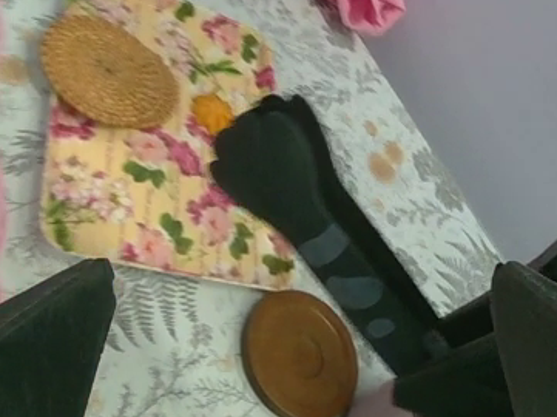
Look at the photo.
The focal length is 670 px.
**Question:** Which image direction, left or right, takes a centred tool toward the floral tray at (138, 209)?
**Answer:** left

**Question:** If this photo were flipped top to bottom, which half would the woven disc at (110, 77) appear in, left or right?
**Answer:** left

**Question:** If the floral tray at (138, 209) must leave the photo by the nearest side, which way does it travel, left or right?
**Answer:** left

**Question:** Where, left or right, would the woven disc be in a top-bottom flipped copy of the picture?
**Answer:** left

